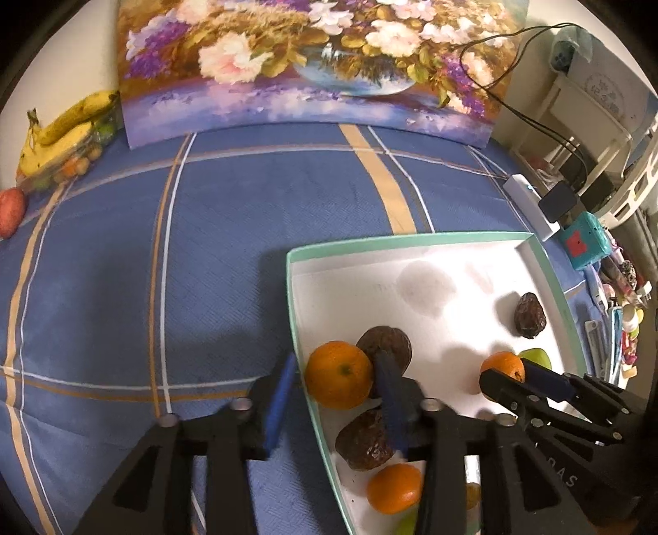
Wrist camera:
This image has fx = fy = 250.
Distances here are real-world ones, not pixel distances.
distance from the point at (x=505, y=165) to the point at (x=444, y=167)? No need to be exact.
221 millimeters
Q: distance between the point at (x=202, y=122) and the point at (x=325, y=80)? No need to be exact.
163 millimeters
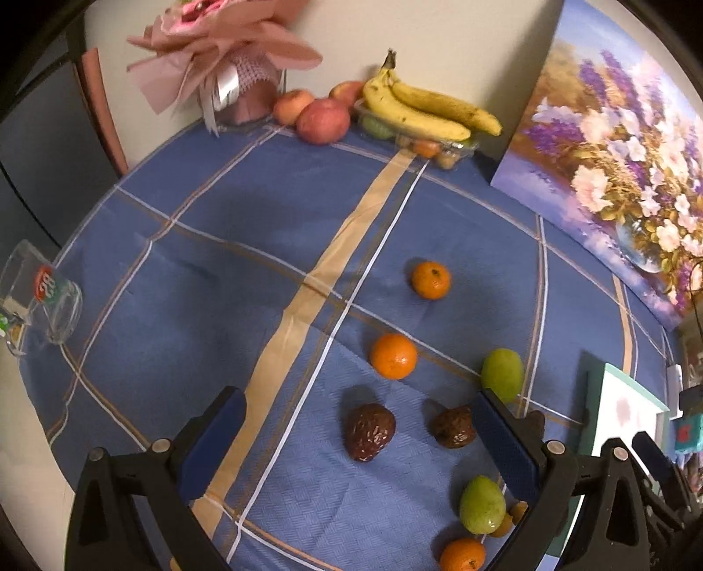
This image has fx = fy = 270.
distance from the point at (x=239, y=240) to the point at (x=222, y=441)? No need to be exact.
219 millimeters
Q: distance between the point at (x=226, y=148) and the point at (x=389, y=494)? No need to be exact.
468 millimeters
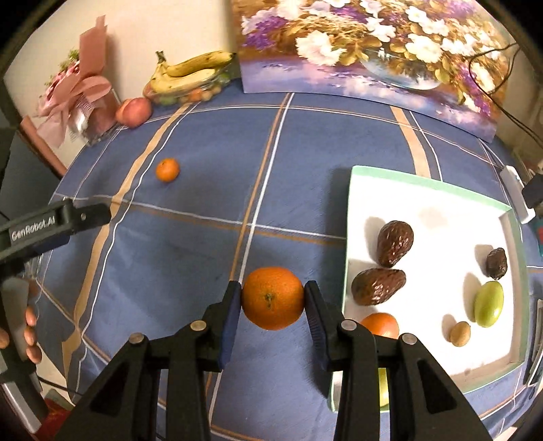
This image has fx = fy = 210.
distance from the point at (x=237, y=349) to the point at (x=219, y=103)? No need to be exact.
408 millimeters
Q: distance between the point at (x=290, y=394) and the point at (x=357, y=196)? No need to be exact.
210 millimeters
